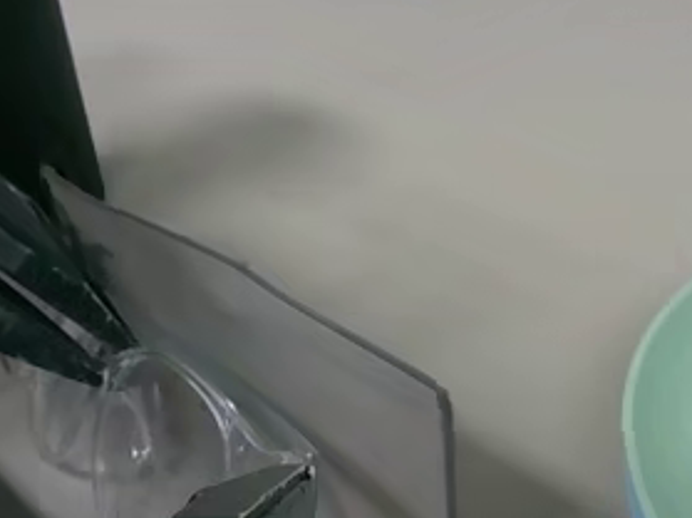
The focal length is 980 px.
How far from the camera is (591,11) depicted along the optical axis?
474 millimetres

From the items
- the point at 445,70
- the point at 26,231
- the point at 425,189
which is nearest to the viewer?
the point at 26,231

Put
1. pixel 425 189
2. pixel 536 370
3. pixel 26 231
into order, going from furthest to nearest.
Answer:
1. pixel 425 189
2. pixel 536 370
3. pixel 26 231

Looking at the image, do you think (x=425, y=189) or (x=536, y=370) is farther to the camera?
(x=425, y=189)

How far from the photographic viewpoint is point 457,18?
48.2 centimetres

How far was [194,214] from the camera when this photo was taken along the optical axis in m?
0.339

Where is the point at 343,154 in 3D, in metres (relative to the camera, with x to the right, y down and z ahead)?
(0.000, -0.037, 0.364)

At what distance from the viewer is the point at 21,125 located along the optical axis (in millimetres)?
312

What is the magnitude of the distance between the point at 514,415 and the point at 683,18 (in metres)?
0.290

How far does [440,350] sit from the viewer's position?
0.254 m

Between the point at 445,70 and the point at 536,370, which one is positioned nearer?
the point at 536,370

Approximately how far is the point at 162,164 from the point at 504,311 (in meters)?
0.162

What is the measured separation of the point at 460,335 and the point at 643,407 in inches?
3.34

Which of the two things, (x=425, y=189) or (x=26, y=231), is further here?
(x=425, y=189)

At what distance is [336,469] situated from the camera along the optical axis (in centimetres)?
19.5

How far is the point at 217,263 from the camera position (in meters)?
0.190

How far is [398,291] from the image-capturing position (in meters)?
0.281

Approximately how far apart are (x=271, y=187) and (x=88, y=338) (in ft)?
0.499

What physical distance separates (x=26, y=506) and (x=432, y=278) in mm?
128

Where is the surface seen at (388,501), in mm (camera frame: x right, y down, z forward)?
(8, 48, 187)

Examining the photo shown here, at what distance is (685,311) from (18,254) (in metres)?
0.138

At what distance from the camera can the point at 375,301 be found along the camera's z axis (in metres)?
0.278

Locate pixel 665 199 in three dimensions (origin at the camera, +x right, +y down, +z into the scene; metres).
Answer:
(0.103, -0.019, 0.312)
